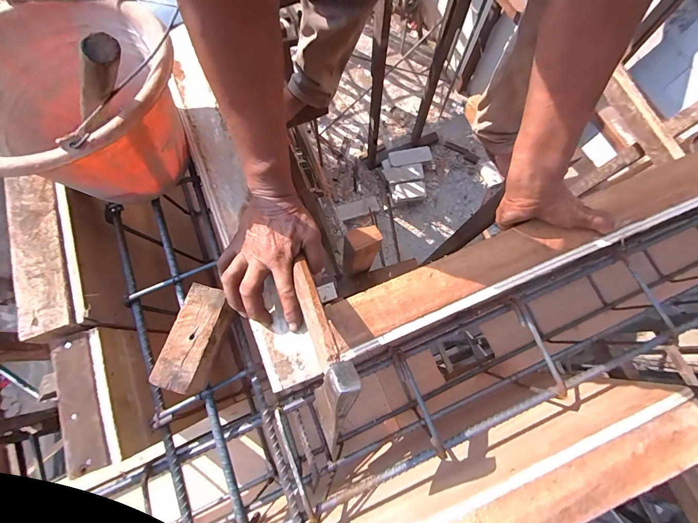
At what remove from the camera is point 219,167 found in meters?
0.443

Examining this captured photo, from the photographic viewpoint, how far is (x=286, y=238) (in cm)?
36.9

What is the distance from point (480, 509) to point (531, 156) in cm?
40.1

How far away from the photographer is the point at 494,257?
16.12 inches

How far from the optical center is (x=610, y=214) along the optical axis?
1.352 ft

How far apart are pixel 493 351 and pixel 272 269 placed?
2.063 ft

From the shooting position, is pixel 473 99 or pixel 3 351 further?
pixel 473 99

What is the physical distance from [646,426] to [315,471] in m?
0.469

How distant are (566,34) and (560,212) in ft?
0.615

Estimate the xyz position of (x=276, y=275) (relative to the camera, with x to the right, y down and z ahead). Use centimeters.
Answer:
(-8.4, 1.6, 36.4)

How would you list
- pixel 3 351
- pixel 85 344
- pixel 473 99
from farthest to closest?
pixel 473 99, pixel 3 351, pixel 85 344

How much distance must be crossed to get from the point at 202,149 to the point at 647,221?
620 millimetres

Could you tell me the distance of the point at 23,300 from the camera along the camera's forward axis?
0.380 m

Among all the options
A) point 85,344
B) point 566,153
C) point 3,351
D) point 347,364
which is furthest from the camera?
point 3,351

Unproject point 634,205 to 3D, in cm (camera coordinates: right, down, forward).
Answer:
(37.8, -7.4, 41.8)

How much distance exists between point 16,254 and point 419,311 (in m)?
0.506

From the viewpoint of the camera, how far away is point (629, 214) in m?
0.416

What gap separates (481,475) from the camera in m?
0.389

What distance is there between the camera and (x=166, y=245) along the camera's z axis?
45.6cm

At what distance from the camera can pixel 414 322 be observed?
398mm

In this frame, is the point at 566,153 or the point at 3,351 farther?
the point at 3,351

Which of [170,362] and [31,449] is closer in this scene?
[170,362]

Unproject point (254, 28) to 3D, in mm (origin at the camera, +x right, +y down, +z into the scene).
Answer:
(-80, -198, 267)
